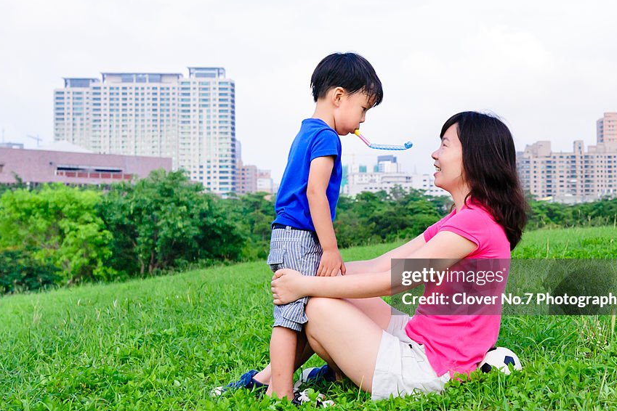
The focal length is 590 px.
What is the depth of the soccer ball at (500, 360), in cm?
219.7
